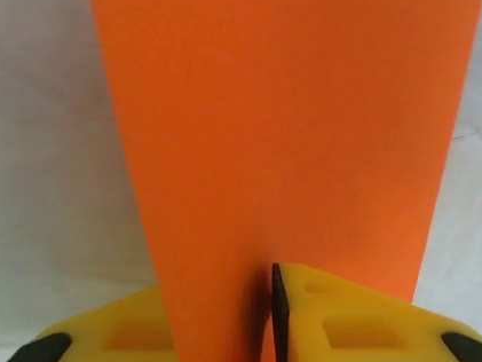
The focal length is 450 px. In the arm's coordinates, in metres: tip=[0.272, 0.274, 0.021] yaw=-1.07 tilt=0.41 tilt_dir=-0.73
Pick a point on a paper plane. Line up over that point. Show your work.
Paper plane: at (277, 69)
Spot straight below the gripper: (254, 285)
Offset right in the image ≈ 0.007 m
Offset up in the image ≈ 0.044 m
Image right, in the arm's axes = (cos(yaw), sin(yaw)) = (cos(-1.07), sin(-1.07)) = (0.480, -0.877)
Image up, in the arm's axes = (-sin(yaw), cos(yaw)) = (0.877, 0.480)
Move = offset right × image right + offset up × image up = 0.007 × (0.480, -0.877) + 0.044 × (0.877, 0.480) = (0.042, 0.015) m
New position = tip + move = (0.272, 0.274) + (0.042, 0.015) = (0.314, 0.289) m
Distance to move = √(0.042² + 0.015²) = 0.045 m
Lined up before the move (within 0.02 m)? 0.045 ≥ 0.02, so no
